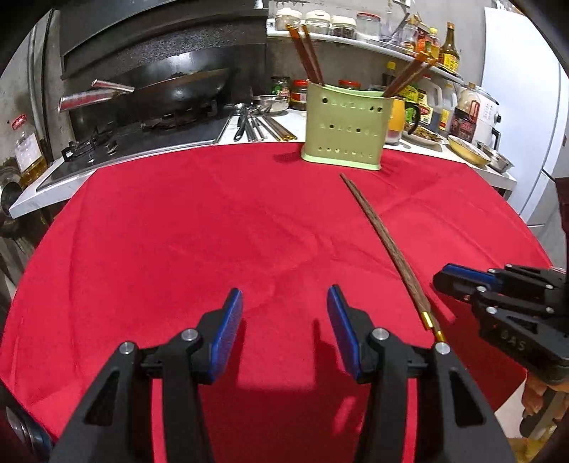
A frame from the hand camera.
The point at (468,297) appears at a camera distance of 0.115 m.
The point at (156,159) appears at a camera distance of 0.359 m.
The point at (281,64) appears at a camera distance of 0.598 m.
